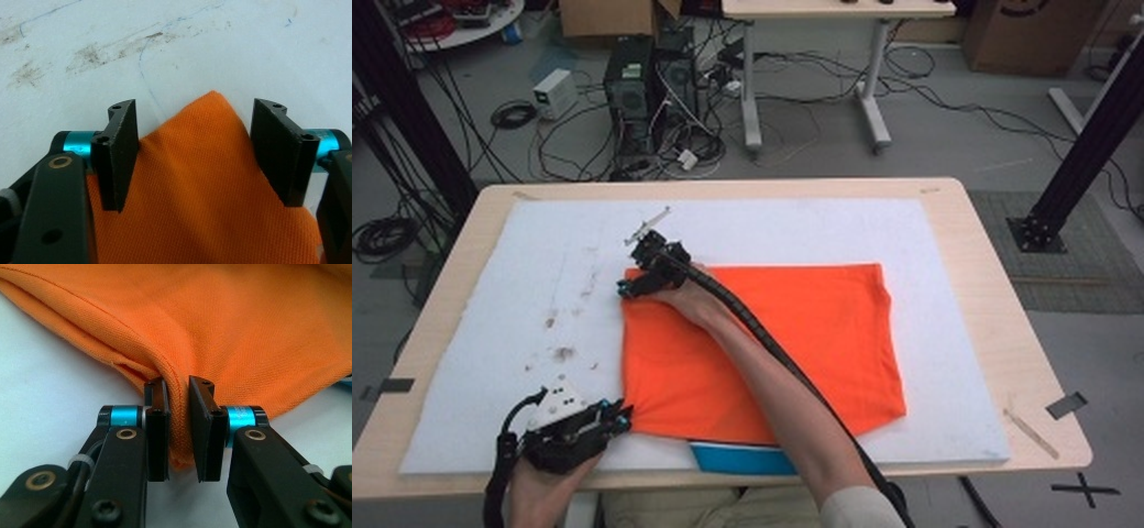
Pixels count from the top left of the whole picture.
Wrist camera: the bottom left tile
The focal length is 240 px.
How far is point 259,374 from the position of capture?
126 millimetres

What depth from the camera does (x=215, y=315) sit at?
14.9 cm

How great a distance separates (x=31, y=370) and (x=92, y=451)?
0.076m

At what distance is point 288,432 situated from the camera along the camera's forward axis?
0.391 ft

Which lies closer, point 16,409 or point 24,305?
point 16,409

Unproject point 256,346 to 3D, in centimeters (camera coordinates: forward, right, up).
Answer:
(14.2, 4.6, 2.9)

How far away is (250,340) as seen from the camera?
14.5 centimetres

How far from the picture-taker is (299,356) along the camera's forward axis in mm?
141

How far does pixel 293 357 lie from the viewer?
0.455 feet

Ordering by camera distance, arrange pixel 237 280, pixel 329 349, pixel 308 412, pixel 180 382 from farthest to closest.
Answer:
pixel 237 280 → pixel 329 349 → pixel 308 412 → pixel 180 382

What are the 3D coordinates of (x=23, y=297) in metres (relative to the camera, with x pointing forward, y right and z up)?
(0.137, -0.093, 0.060)

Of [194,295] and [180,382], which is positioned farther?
[194,295]

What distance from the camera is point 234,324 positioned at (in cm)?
15.1

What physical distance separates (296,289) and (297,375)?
86 mm

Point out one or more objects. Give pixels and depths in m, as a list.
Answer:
- orange shirt (252, 330): 0.151 m

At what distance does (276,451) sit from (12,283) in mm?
176

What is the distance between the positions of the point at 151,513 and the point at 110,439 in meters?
0.042

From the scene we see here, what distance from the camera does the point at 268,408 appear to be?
0.112 m
